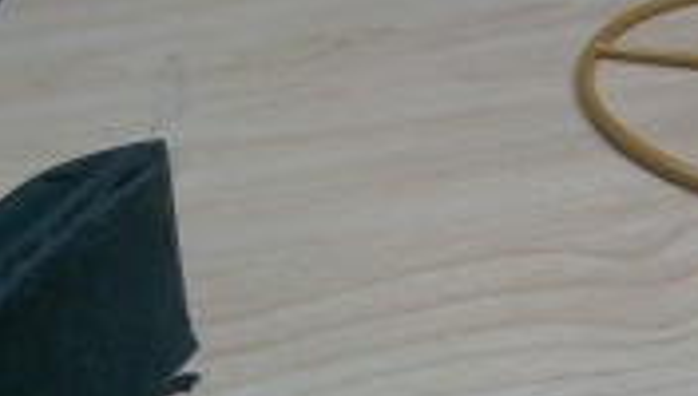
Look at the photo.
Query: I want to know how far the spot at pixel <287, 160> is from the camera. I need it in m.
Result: 0.271 metres
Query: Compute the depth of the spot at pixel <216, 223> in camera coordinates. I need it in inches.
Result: 9.8 inches
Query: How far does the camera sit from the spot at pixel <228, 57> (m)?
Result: 0.340 metres
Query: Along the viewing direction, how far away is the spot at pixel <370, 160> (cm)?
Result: 26.4 centimetres
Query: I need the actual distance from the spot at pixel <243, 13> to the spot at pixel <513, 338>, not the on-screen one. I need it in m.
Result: 0.226 metres
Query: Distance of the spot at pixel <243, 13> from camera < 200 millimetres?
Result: no
